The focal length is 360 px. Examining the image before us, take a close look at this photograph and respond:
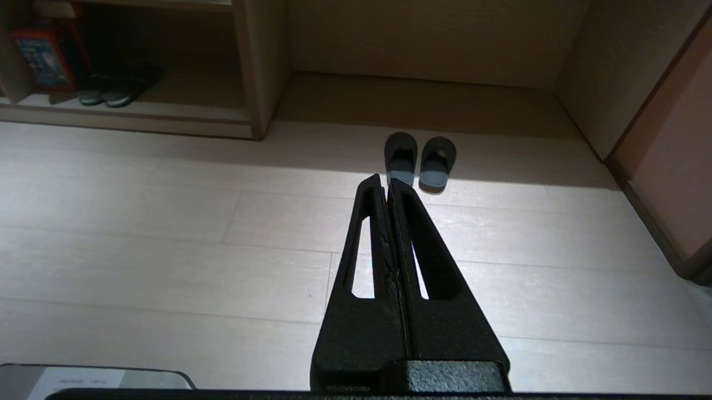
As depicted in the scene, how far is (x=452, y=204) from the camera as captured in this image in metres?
1.051

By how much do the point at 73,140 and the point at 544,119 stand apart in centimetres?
169.9

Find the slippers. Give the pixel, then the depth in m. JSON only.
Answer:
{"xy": [437, 164], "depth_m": 1.147}

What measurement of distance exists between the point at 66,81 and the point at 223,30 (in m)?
0.587

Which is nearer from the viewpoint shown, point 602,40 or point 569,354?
point 569,354

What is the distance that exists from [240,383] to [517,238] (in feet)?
2.497

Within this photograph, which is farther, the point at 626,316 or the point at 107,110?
the point at 107,110

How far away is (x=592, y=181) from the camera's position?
1146mm

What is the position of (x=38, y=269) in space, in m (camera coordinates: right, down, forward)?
(-0.749, 0.161, 0.836)

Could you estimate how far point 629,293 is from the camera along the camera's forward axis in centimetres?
86.1

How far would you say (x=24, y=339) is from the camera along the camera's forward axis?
2.359 ft

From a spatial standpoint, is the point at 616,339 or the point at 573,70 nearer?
the point at 616,339

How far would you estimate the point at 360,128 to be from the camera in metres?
1.298

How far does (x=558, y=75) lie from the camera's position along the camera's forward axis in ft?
4.987

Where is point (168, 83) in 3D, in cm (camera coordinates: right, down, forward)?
(-70.0, -43.8, 132.4)

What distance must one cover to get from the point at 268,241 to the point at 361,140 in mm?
512

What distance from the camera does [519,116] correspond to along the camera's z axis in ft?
4.614

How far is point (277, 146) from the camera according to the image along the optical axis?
1203 millimetres
